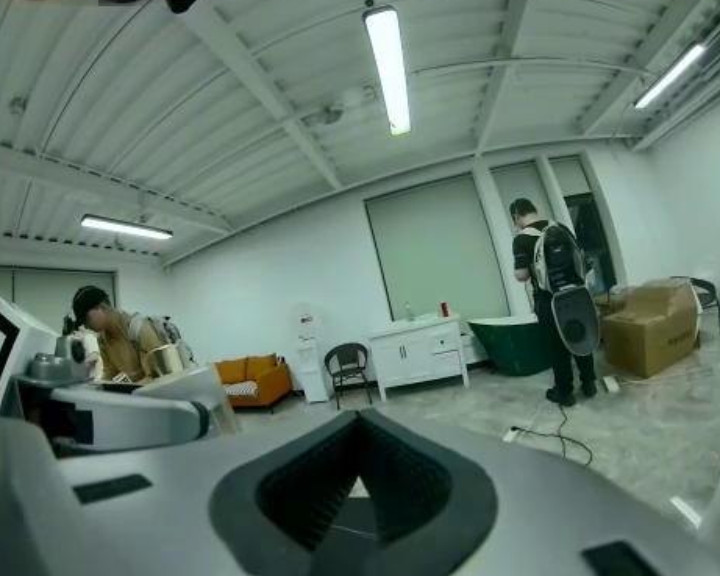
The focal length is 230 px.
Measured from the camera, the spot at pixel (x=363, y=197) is 323.0cm away.
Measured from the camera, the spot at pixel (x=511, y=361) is 216.5cm away.
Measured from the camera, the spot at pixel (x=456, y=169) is 295.4cm away.
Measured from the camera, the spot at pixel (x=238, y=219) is 339.7cm away.
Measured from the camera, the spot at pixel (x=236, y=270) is 359.5cm away.
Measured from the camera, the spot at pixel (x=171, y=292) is 396.3cm away.
